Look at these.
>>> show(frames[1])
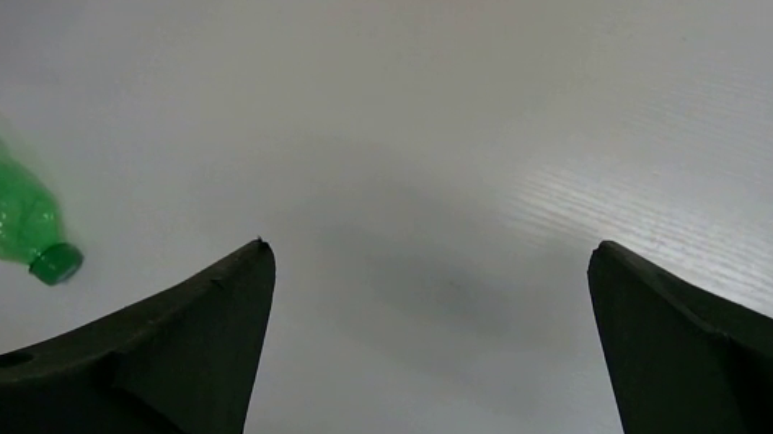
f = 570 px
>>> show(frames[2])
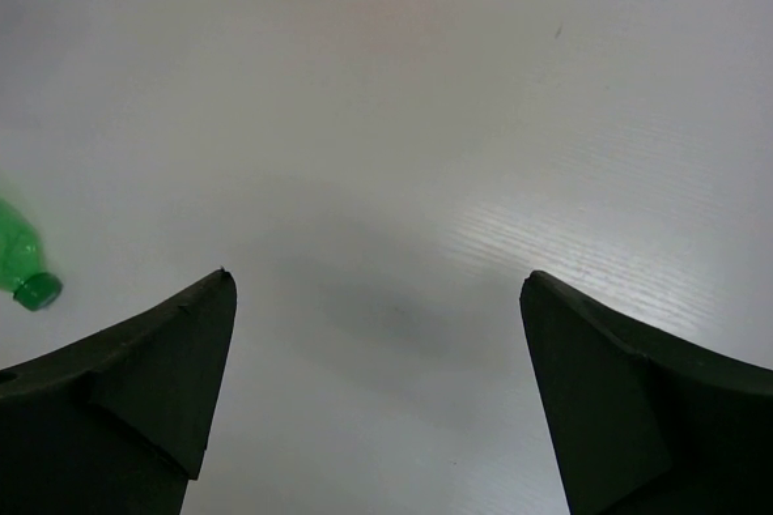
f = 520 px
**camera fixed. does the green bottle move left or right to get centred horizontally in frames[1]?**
right

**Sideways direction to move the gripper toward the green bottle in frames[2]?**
left

